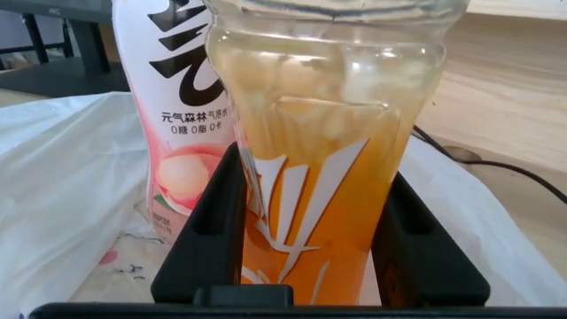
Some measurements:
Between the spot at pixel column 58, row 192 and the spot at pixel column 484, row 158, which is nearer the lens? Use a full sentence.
In the depth comparison of the spot at pixel column 484, row 158 and the spot at pixel column 58, row 192, the closer one is the spot at pixel column 58, row 192.
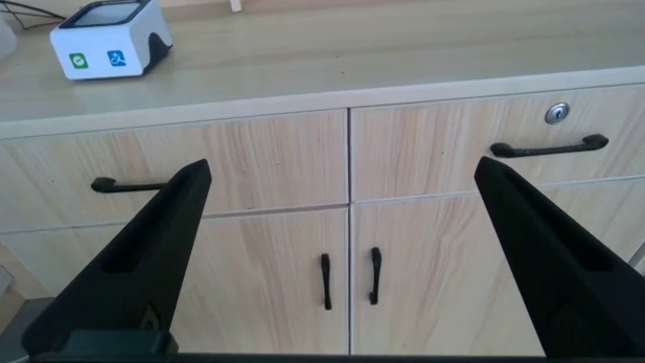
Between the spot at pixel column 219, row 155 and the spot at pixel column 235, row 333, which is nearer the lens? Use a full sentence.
In the depth comparison of the spot at pixel column 235, row 333 and the spot at pixel column 219, row 155, the closer one is the spot at pixel column 219, row 155.
